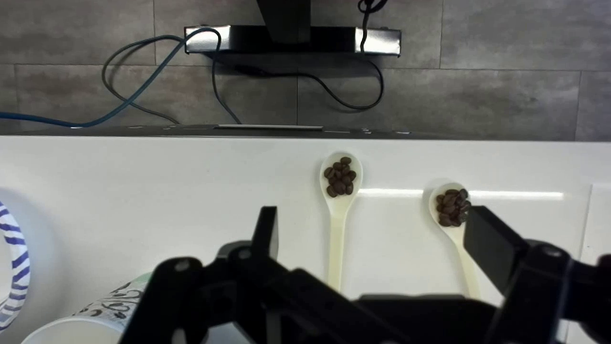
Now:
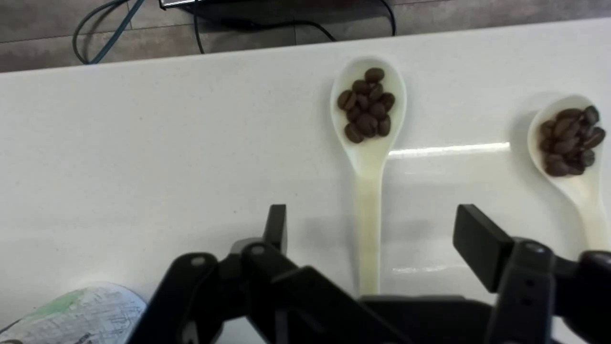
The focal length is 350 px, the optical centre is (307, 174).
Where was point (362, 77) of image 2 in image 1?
[338, 161]
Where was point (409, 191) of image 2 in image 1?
[362, 227]
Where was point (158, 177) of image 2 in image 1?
[212, 206]
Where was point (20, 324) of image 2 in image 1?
[131, 285]
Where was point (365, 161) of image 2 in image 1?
[337, 208]
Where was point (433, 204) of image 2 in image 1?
[375, 237]
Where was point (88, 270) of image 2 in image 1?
[158, 260]
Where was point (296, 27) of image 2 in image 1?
[299, 78]
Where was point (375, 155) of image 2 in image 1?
[343, 205]
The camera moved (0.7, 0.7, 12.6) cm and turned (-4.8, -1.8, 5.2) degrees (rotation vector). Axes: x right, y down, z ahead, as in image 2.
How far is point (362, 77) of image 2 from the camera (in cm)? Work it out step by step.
In image 1: (338, 161)
Lens distortion: small
With the camera's turn undone = (338, 161) rotated by (4.8, 1.8, -5.2) degrees = (347, 128)
Shift in y = 128 - 77 = 51 px
Pixels from centre = 128 - 174 = -46 px
Depth = (focal length * move down - pixels from centre * move ahead) / shift = (350 * 0.7 - (-46) * 12.6) / 51 = (245 - (-579.6)) / 51 = 824.6 / 51 = 16.2 cm
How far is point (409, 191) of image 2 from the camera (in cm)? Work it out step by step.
In image 1: (362, 227)
Lens distortion: small
With the camera's turn undone = (362, 227) rotated by (4.8, 1.8, -5.2) degrees = (376, 192)
Shift in x = 376 - 409 = -33 px
Pixels from centre = 376 - 307 = 69 px
Depth = (focal length * move right - pixels from centre * move ahead) / shift = (350 * 0.7 - 69 * 12.6) / (-33) = (245 - 869.4) / (-33) = -624.4 / (-33) = 18.9 cm
